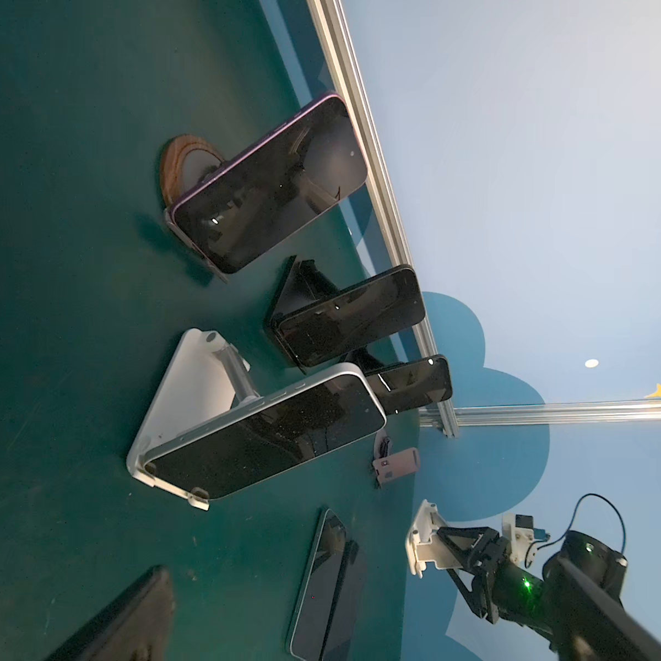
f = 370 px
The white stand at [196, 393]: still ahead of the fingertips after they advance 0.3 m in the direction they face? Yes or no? no
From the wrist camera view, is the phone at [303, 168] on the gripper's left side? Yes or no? yes
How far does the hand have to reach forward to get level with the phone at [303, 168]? 0.229 m
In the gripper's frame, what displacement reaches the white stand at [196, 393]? 0.122 m to the left, 0.062 m down, 0.170 m forward
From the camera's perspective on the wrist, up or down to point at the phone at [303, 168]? up
